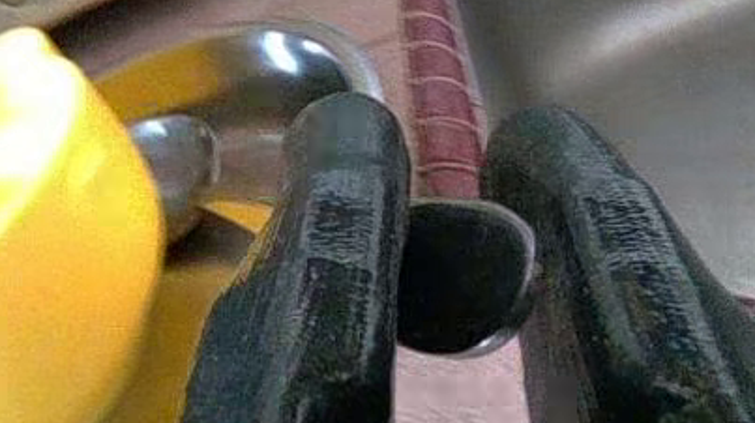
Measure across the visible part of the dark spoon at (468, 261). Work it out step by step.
Actual size: about 1.8 cm
Edges: (465, 357), (471, 200)
Size in the image = sqrt((471 - 465)^2 + (357 - 200)^2) = 157 px
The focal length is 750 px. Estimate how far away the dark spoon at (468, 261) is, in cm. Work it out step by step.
Depth = focal length * actual size / size in the image = 750 * 1.8 / 157 = 8.6 cm
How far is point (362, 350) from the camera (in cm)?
5.9
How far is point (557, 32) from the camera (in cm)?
39.6
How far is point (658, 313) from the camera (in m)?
0.062
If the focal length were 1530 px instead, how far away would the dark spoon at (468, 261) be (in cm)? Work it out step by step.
Depth = focal length * actual size / size in the image = 1530 * 1.8 / 157 = 17.5 cm
